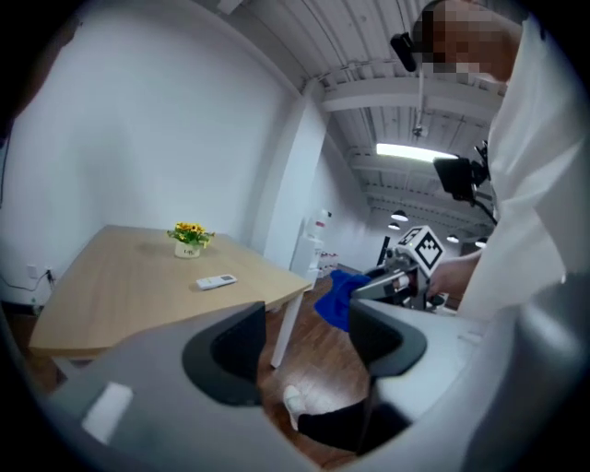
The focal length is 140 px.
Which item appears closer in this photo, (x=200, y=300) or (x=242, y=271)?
(x=200, y=300)

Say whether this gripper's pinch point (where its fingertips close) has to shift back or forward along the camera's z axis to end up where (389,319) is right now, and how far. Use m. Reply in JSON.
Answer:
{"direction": "back", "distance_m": 0.055}

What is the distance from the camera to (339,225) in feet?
11.426

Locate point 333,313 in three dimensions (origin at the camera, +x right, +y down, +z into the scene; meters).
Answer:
(0.058, 0.141, 0.224)

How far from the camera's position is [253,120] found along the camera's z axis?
1.127 metres

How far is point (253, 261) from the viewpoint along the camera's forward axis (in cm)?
83.9

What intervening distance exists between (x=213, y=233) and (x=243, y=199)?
0.763 m

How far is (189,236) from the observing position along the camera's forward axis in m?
0.559

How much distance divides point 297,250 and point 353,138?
2854mm

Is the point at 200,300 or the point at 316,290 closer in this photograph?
the point at 200,300

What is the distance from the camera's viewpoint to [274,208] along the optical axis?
138.4 cm

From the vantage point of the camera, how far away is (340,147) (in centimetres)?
270.7

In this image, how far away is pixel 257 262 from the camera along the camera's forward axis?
851mm

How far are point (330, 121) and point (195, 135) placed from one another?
2377mm

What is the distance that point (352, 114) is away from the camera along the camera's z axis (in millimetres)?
2070

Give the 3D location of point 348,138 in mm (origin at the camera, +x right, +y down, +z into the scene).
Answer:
(1101, -2240, 2780)

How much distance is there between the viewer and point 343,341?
1.196m

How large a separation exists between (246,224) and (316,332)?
135.4 cm

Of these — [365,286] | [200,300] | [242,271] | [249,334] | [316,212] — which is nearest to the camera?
[249,334]

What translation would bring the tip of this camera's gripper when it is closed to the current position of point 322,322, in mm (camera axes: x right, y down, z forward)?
(239, 955, 1326)

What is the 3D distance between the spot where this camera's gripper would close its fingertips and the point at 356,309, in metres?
0.043

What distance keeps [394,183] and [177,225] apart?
16.795ft

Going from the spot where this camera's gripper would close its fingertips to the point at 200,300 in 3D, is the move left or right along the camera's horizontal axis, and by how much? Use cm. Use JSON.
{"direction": "left", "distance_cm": 32.6}

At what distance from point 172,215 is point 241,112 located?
3.631 ft

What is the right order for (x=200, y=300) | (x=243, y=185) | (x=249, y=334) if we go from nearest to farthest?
(x=249, y=334) < (x=200, y=300) < (x=243, y=185)

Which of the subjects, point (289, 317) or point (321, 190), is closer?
point (289, 317)

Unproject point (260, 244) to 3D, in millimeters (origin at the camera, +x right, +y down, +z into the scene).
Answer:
(-421, 106, 1420)
